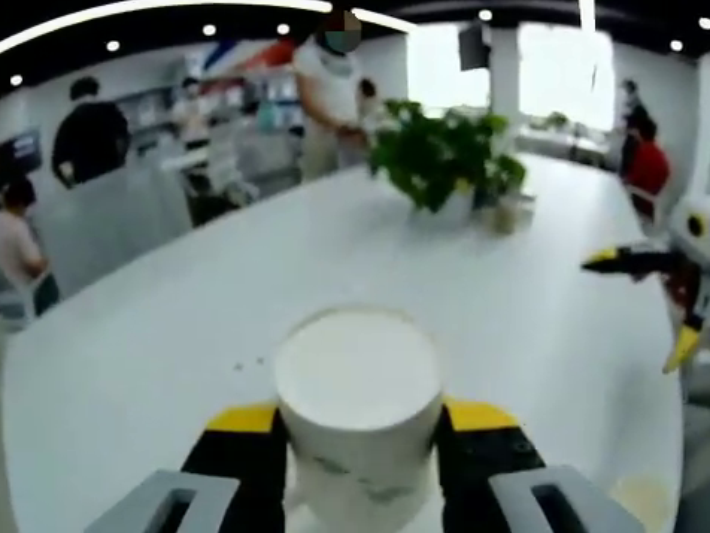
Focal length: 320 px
Between the spot at (188,409) and the upright cup near (357,393), the one that lies farther from the camera is the spot at (188,409).
The distance from the spot at (397,66) to the upright cup near (357,393) is 650 centimetres.
Straight-line distance, the spot at (169,151) to the spot at (212,205): 237 centimetres.
The spot at (466,61) is at a depth of 176 centimetres.
Relative to the camera, the spot at (169,151) sits at a depth of 394 centimetres.
Comparing the spot at (212,205) and the spot at (397,66), the more distant object is the spot at (397,66).
In this image, the depth of the spot at (346,81) is roughly 136 centimetres.
The range from the camera to the spot at (387,93) is 561 centimetres.
